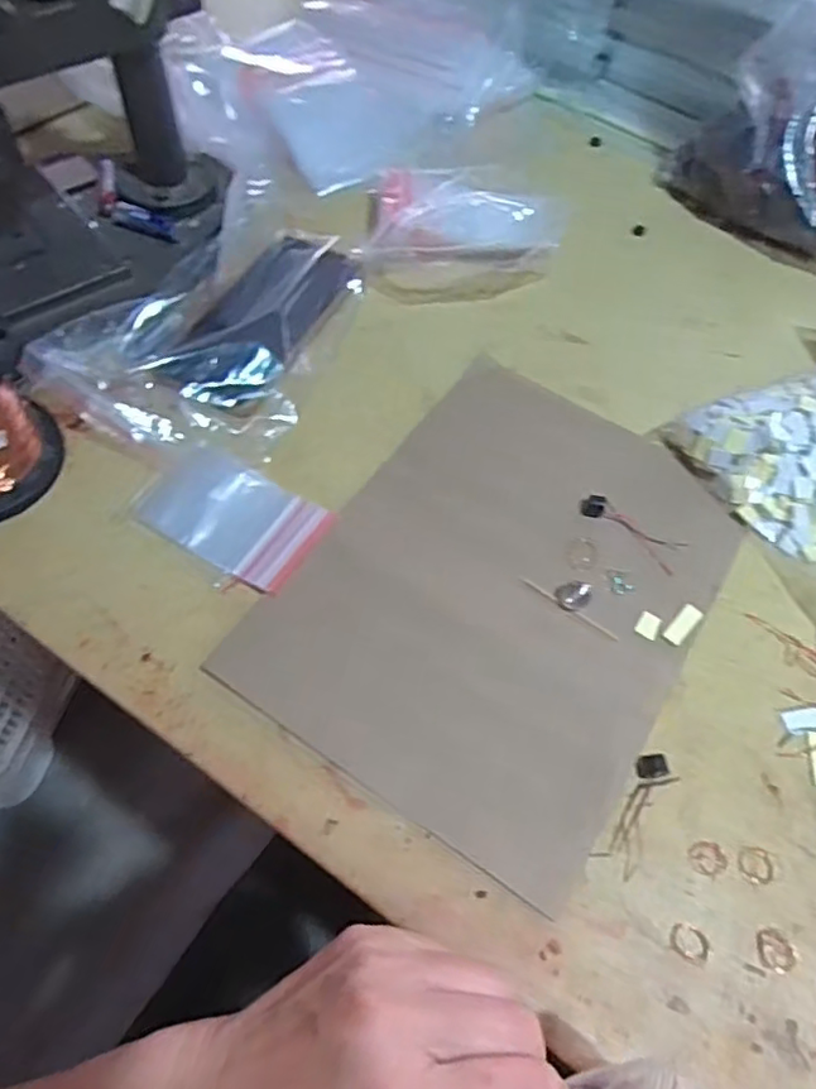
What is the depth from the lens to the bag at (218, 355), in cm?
47.0
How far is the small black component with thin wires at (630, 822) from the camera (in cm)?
34.0
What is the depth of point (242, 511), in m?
0.41
